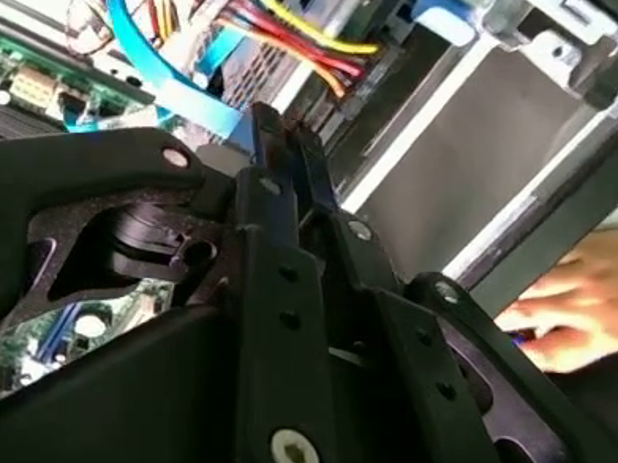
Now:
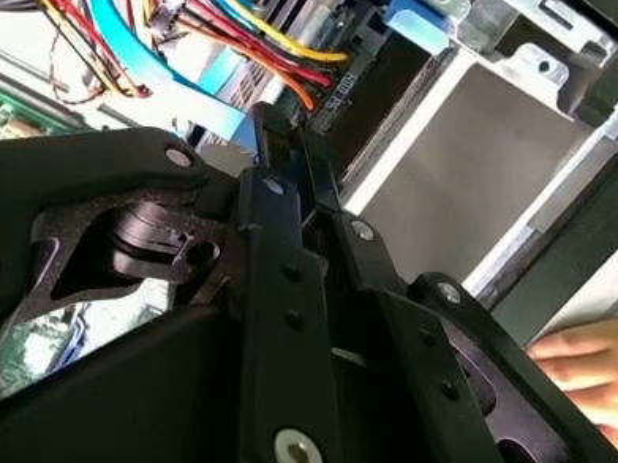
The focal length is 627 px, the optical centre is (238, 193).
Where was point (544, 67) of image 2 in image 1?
[558, 51]
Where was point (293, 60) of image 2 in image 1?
[322, 50]
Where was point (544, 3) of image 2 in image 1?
[565, 2]
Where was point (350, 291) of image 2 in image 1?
on the gripper
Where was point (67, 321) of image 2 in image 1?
hidden
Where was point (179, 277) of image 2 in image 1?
on the gripper
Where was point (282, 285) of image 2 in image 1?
on the gripper
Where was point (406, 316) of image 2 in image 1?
on the gripper
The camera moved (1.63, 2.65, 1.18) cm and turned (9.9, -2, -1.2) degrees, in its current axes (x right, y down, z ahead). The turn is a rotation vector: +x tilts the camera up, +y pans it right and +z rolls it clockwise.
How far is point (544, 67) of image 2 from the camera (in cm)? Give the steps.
Same point in image 1: (558, 51)
Lens distortion: small
Without the rotation = (558, 51) rotated by (-9.9, 2, 1.2) degrees = (580, 167)
Parallax in y = 167 - 67 = 100 px
Pixels from centre = 167 - 193 = -26 px
Depth = (focal length * move down - pixels from centre * move ahead) / parallax = (627 * 2.65 - (-26) * 1.18) / 100 = (1661.55 - (-30.68)) / 100 = 1692.23 / 100 = 16.9 cm
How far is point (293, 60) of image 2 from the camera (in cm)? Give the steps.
Same point in image 1: (322, 50)
Lens distortion: small
Without the rotation = (322, 50) rotated by (-9.9, 2, 1.2) degrees = (344, 162)
Parallax in y = 162 - 60 = 102 px
Pixels from centre = 162 - 193 = -31 px
Depth = (focal length * move down - pixels from centre * move ahead) / parallax = (627 * 2.65 - (-31) * 1.18) / 102 = (1661.55 - (-36.58)) / 102 = 1698.13 / 102 = 16.6 cm
